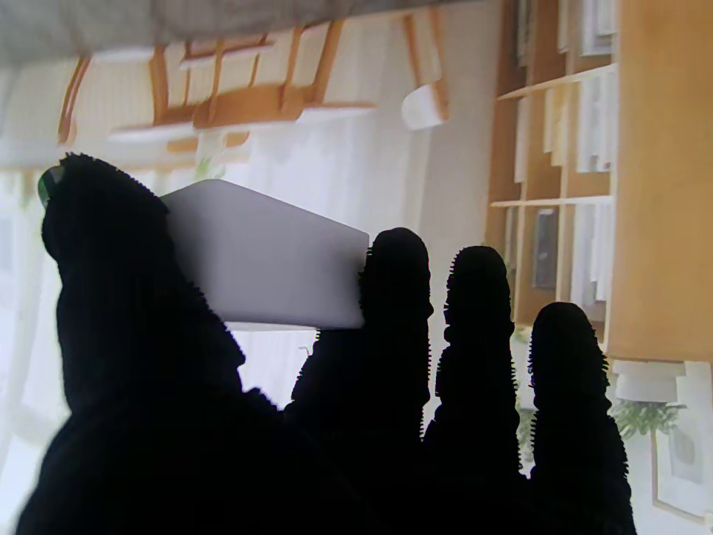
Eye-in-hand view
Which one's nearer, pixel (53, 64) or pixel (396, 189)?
It looks like pixel (396, 189) is nearer.

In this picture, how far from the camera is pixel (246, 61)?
Around 54.5cm.

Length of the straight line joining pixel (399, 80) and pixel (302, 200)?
Best guess: 17.1cm.

